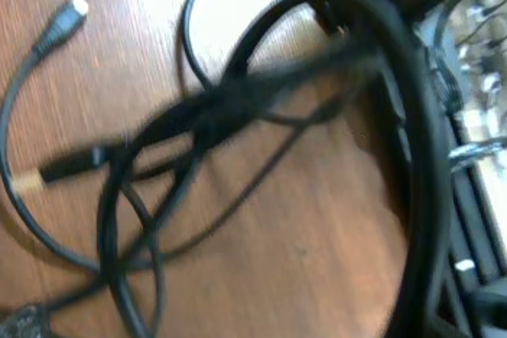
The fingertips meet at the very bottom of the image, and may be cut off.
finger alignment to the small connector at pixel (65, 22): Left 11.0 cm / up 2.3 cm
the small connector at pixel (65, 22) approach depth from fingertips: 23.9 cm
